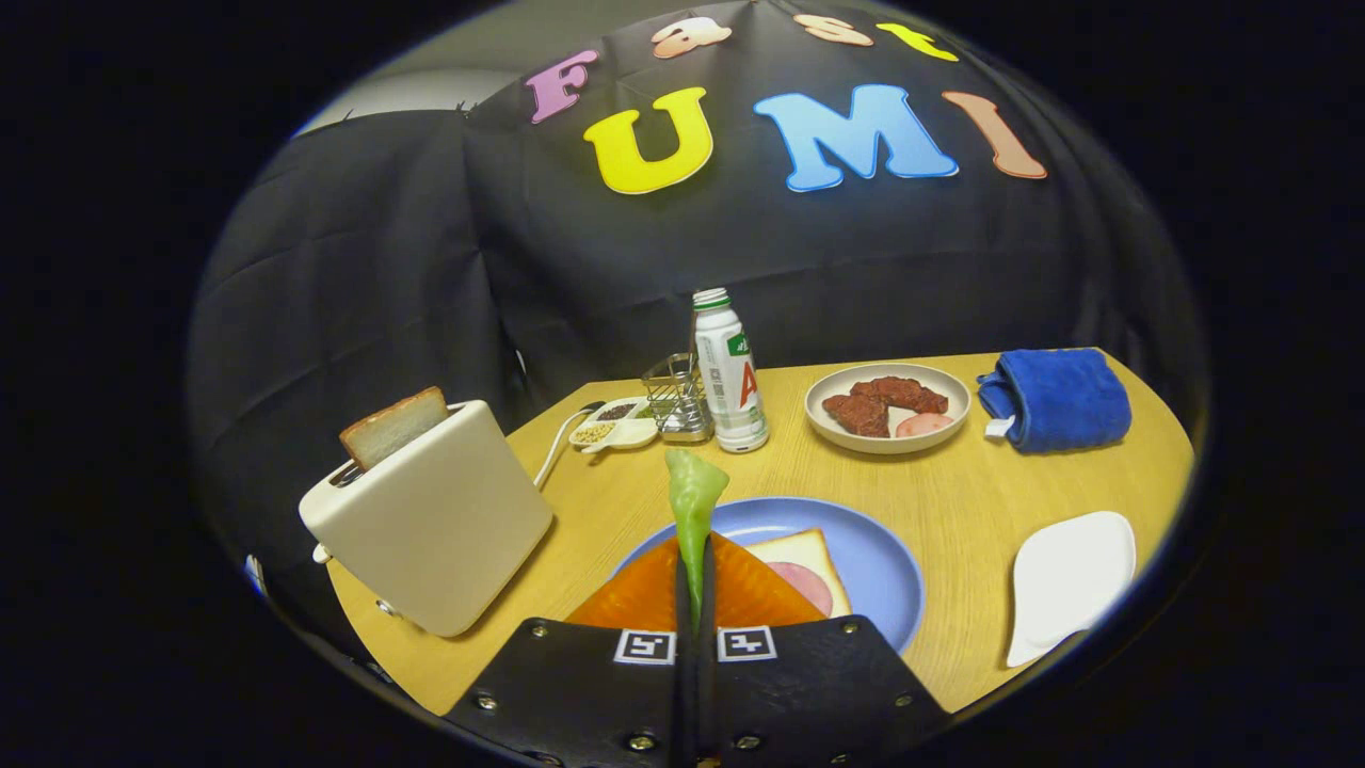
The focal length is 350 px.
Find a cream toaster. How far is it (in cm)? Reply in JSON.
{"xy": [438, 517], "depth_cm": 19.9}
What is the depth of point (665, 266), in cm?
70.4
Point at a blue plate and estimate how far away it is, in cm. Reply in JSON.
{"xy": [874, 556], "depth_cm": 19.9}
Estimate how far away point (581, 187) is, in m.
0.674
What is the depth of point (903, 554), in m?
0.176
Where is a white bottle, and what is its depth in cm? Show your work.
Position in the image: (728, 374)
Edges: (701, 377), (753, 365)
Span in the image = sqrt((753 - 701)**2 + (377 - 365)**2) = 53 px
Actual span ~ 5.9 cm
Depth = focal length * actual span / span in the image = 350 * 5.9 / 53 = 39.0 cm
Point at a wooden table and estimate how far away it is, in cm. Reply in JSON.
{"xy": [961, 492], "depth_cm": 24.2}
